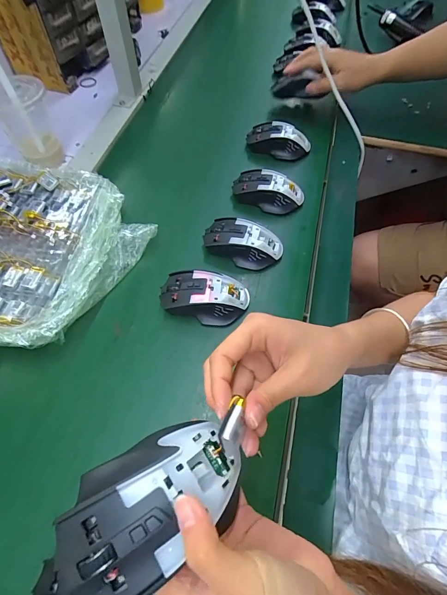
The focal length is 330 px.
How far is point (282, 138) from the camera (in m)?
0.577
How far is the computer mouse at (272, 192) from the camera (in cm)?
53.8
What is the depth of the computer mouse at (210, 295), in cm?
43.3
